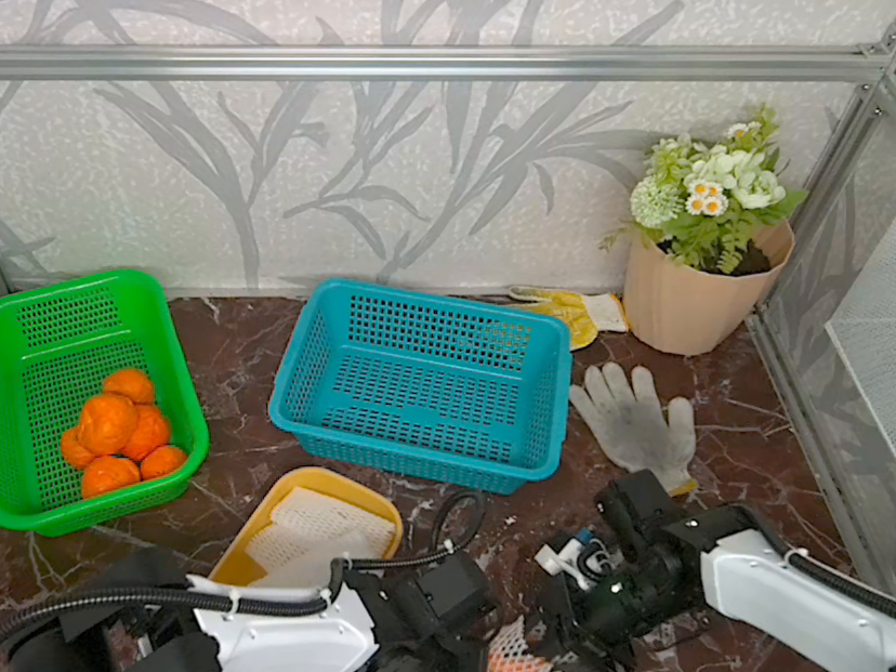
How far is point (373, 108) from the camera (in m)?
1.034
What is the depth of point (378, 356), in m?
1.148
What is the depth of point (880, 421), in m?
0.833
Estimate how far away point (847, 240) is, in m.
1.087
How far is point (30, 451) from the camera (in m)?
1.047
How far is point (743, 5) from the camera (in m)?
0.936
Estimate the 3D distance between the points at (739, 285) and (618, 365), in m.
0.195
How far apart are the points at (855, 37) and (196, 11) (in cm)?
78.5
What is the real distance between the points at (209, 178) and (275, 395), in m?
0.341
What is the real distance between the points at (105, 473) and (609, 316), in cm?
74.8
